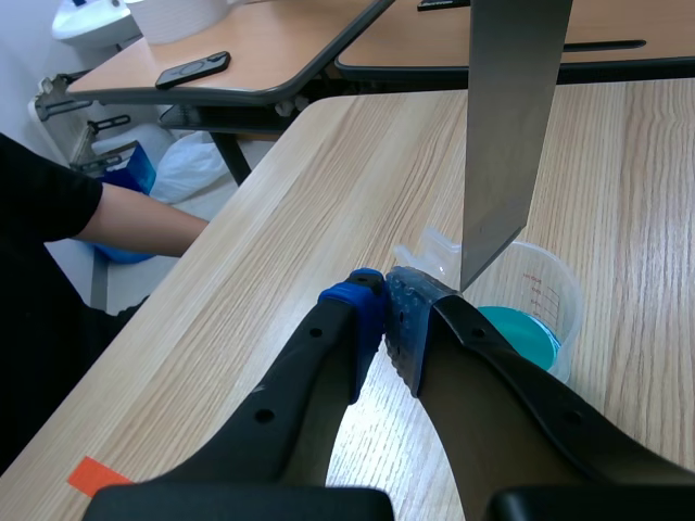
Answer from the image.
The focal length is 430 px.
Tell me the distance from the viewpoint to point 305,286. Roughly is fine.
15 in
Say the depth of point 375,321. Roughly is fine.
4 in
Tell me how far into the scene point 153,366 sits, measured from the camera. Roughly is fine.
14 in
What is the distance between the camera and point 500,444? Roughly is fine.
3 in
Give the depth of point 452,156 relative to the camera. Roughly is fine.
18 in
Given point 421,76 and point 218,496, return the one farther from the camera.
point 421,76
